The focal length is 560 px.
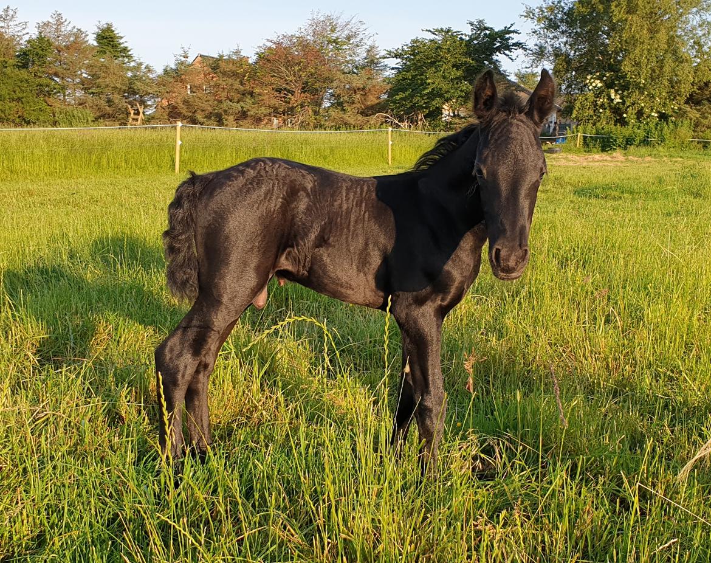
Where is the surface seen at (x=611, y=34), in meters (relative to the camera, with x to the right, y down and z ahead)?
(15.51, -14.96, 33.94)

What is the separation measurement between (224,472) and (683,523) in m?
1.79

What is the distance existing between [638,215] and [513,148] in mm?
7278

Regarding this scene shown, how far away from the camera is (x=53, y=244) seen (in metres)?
5.97

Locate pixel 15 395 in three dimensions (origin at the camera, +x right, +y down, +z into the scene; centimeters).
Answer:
(-179, 60, 296)

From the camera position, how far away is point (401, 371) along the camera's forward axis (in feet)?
10.0

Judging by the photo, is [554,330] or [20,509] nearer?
[20,509]

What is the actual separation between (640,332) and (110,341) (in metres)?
3.69

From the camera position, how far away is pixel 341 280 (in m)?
2.96

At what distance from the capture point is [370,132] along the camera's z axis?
73.7 ft

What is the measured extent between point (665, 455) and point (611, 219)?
6.29 meters

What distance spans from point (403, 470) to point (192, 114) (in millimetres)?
38162

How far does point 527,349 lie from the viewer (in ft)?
12.6

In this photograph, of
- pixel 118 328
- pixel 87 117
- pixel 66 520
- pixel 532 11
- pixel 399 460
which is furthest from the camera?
pixel 532 11

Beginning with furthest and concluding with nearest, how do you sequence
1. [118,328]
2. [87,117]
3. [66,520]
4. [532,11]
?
[532,11] > [87,117] > [118,328] > [66,520]

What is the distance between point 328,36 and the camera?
39.4 metres

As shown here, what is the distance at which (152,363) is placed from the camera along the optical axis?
3.56 metres

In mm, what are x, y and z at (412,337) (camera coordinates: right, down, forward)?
(284, 278, 2771)

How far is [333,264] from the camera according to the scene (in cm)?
295

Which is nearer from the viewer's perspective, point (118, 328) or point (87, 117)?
point (118, 328)

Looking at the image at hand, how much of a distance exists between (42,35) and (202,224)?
40217 mm

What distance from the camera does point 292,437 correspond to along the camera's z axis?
269 cm

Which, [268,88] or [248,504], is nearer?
[248,504]
